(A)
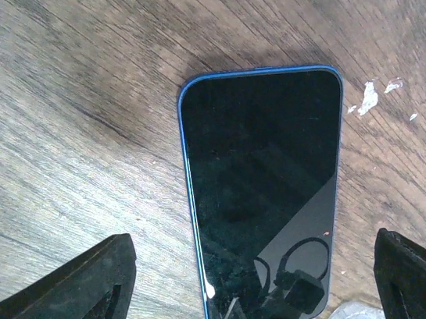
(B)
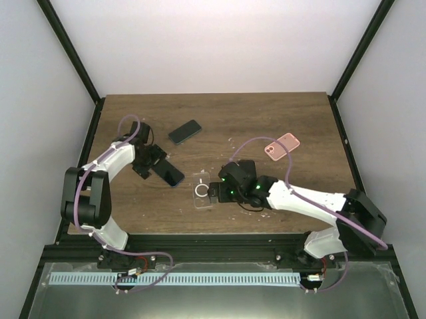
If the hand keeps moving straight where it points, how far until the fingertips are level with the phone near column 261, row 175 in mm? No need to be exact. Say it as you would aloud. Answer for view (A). Forty-four millimetres
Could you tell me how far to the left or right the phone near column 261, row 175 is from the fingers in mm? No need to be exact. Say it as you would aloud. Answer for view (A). Right by three millimetres
